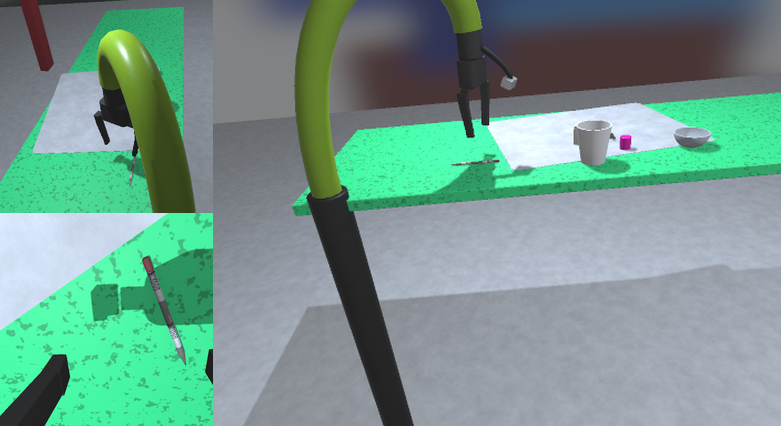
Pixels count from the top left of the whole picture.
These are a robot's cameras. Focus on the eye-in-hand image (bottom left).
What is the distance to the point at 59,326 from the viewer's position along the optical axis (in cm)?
21.0

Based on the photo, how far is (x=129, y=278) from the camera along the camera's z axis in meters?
0.185

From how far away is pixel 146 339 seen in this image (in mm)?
212

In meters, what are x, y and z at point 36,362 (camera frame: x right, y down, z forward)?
(-0.080, 0.049, 0.231)

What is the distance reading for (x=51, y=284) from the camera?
19.0cm

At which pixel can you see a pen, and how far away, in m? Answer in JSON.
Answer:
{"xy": [164, 307], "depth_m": 0.188}

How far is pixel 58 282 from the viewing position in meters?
0.189

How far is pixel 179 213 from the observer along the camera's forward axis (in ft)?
0.526

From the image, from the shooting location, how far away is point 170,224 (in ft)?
0.538

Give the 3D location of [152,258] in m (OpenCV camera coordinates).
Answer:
(0.042, -0.055, 0.176)

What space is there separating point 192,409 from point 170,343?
10.7cm

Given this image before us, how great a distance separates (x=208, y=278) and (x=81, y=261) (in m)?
0.118

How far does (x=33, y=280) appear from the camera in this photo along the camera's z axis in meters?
0.190
